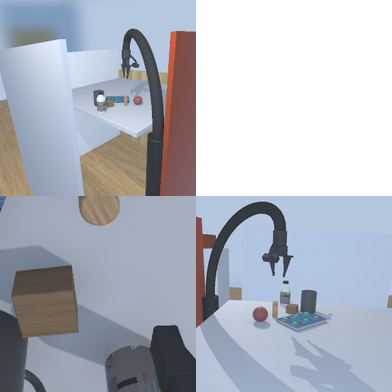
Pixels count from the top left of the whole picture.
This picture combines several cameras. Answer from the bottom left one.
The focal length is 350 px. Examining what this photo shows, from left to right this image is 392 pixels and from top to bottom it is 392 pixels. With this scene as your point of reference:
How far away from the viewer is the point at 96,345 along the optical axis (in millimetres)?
368

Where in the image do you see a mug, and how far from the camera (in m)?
[0, 380], 0.270 m

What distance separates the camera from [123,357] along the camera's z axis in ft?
1.120

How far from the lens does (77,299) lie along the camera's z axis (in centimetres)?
33.1

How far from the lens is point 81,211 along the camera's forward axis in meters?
0.199

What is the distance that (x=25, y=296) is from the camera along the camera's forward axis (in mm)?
277

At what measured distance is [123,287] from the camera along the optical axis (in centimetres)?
32.7

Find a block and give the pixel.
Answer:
(45, 301)
